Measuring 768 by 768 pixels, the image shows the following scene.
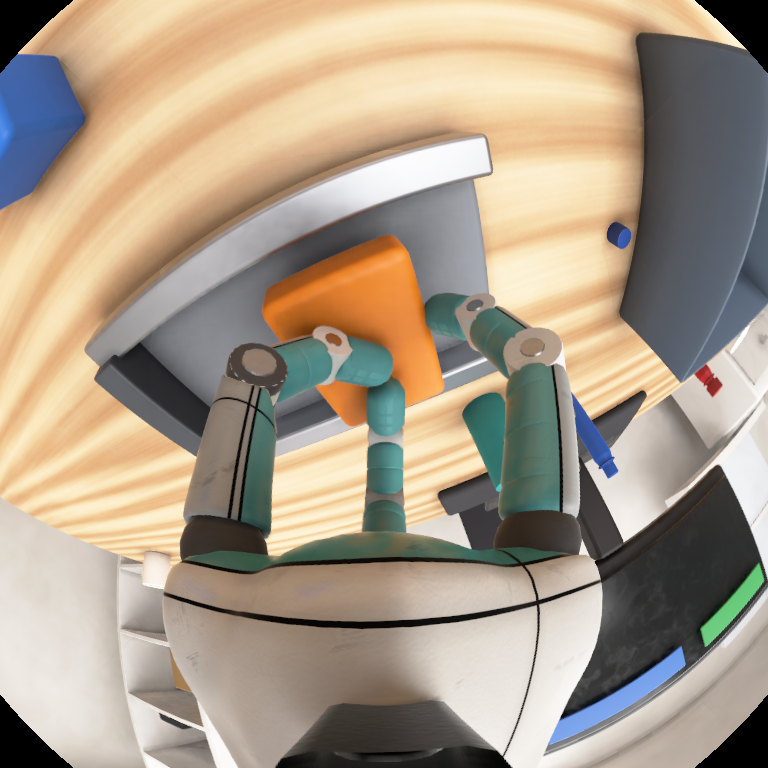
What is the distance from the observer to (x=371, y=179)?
92 mm

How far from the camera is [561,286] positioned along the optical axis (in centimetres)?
18.6

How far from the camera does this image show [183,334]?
13.7cm

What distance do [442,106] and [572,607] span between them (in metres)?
0.171

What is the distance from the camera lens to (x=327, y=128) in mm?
92

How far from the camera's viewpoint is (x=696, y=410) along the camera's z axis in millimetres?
1135

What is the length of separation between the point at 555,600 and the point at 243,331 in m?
0.167

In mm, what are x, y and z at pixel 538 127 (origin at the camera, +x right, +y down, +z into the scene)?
(81, -135, 99)

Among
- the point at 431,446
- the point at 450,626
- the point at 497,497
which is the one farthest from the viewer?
the point at 497,497

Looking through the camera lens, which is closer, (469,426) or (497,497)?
(469,426)

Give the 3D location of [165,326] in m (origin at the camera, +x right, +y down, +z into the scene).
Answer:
(-0.119, -0.031, 0.130)

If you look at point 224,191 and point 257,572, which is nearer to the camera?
point 257,572

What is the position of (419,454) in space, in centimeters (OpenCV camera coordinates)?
(3.9, 7.7, 31.8)

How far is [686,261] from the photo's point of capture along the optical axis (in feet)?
0.384

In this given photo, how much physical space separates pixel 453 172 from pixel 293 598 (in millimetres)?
131

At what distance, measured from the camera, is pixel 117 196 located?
78 mm

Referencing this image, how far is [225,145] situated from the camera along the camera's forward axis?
3.32 inches

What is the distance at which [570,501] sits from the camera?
0.047 m

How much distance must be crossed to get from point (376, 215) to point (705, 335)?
239 millimetres

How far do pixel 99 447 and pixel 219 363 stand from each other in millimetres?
194

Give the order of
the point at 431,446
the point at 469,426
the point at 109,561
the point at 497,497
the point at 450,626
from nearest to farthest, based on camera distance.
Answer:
the point at 450,626 → the point at 469,426 → the point at 431,446 → the point at 497,497 → the point at 109,561

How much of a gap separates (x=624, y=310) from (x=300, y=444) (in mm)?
306

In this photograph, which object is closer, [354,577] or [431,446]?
[354,577]
